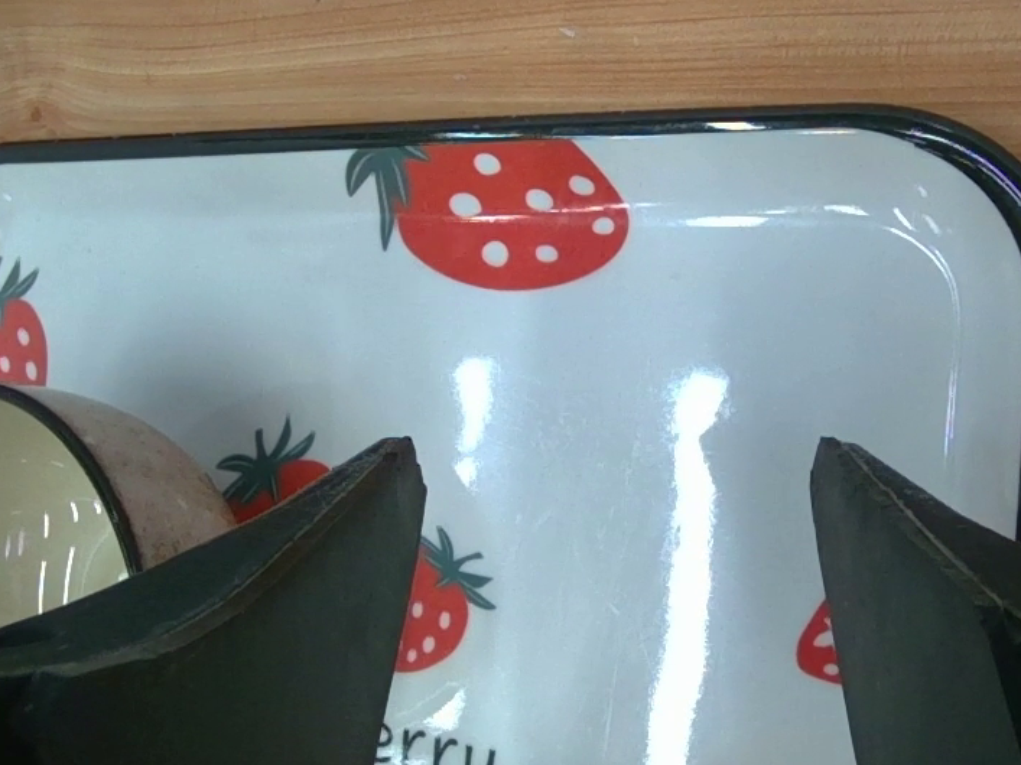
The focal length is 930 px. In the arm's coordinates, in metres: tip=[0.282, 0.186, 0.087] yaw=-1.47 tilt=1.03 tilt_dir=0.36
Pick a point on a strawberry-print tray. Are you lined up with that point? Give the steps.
Strawberry-print tray: at (618, 300)
Spot straight below the gripper: (734, 462)
Offset right in the image: about -0.028 m
Offset up in the image: about 0.039 m
Image right, in the arm's axes = (cos(yaw), sin(yaw)) = (cos(-1.47), sin(-1.47)) = (0.101, -0.995)
Image up, in the arm's axes = (-sin(yaw), cos(yaw)) = (0.995, 0.101)
Move = offset right * image right + offset up * image up = -0.028 * (0.101, -0.995) + 0.039 * (0.995, 0.101) = (0.036, 0.032) m
Target = tip + move = (0.282, 0.186) + (0.036, 0.032) = (0.318, 0.218) m
Length of the move = sqrt(0.036^2 + 0.032^2) = 0.048 m
Lined up (within 0.02 m)? 0.048 >= 0.02, so no
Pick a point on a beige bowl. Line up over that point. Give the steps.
Beige bowl: at (9, 495)
Spot straight below the gripper: (734, 462)
Offset right in the image: about -0.193 m
Offset up in the image: about -0.010 m
Image right, in the arm's axes = (cos(yaw), sin(yaw)) = (cos(-1.47), sin(-1.47)) = (0.101, -0.995)
Image up, in the arm's axes = (-sin(yaw), cos(yaw)) = (0.995, 0.101)
Move = offset right * image right + offset up * image up = -0.193 * (0.101, -0.995) + (-0.010) * (0.995, 0.101) = (-0.029, 0.191) m
Target = tip + move = (0.282, 0.186) + (-0.029, 0.191) = (0.253, 0.377) m
Length of the move = sqrt((-0.029)^2 + 0.191^2) = 0.193 m
Already lined up (within 0.02 m)? 0.193 >= 0.02, so no
